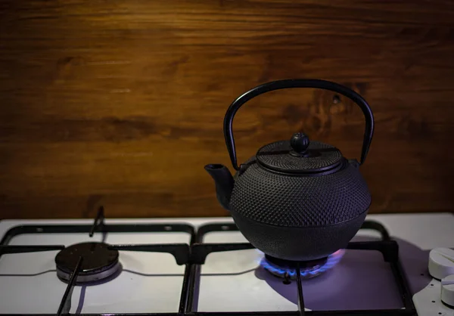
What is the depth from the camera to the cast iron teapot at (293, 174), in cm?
83.4
